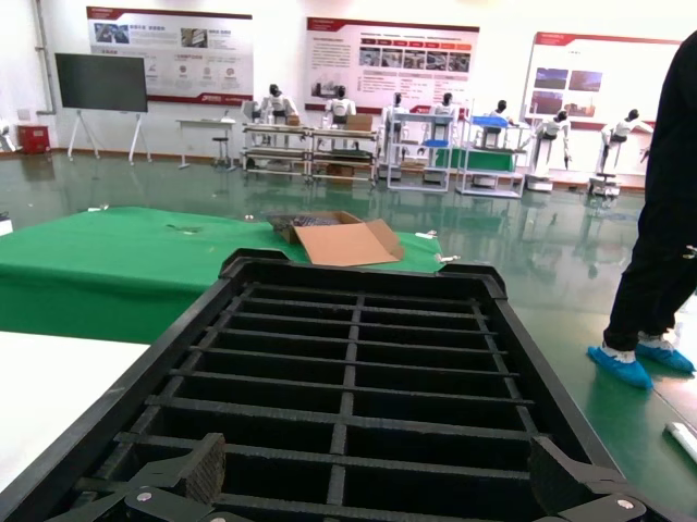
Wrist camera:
Prompt: What's the camera's distance to the black container at (349, 272)? [meters] Leave out the unit.
Response: 0.54

Prompt: Which of the spot at (588, 178) and the spot at (354, 468) is at the greater distance from the camera?
Response: spot at (588, 178)

Prompt: What's the z-distance of the spot at (296, 136) from the camera? [meters] Leave out the unit.
Response: 6.35

Prompt: Compute the norm of the vector from the black container at (349, 272) to the spot at (539, 129). [meters] Leave out the unit.
Response: 6.41

Prompt: Estimate the real-world distance between the spot at (588, 178) and the spot at (354, 468). [meters] Leave out the unit.
Response: 7.08

Prompt: Say the depth of the spot at (553, 25). [meters] Leave out the unit.
Response: 5.86

